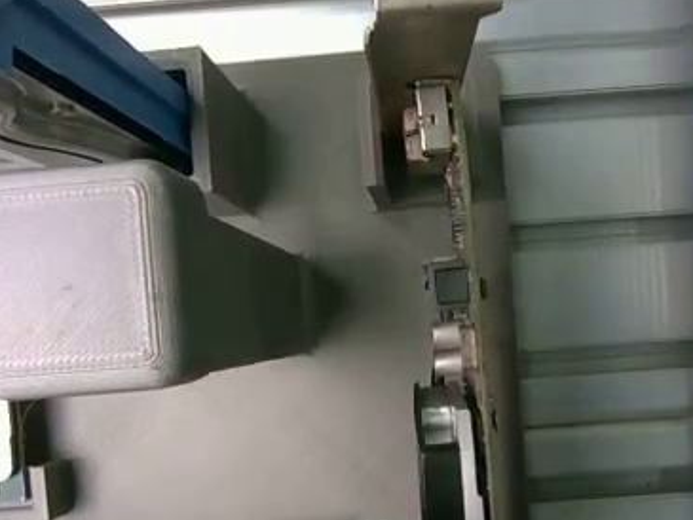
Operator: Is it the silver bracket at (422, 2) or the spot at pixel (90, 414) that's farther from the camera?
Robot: The spot at pixel (90, 414).
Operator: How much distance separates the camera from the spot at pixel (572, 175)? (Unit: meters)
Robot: 0.23 m.
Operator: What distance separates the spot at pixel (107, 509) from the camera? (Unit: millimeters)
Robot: 238 mm.
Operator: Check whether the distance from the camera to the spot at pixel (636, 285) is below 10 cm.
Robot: No.
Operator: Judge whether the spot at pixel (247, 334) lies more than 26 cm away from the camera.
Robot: No.
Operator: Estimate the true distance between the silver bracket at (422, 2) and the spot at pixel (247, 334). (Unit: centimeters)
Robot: 7 cm.
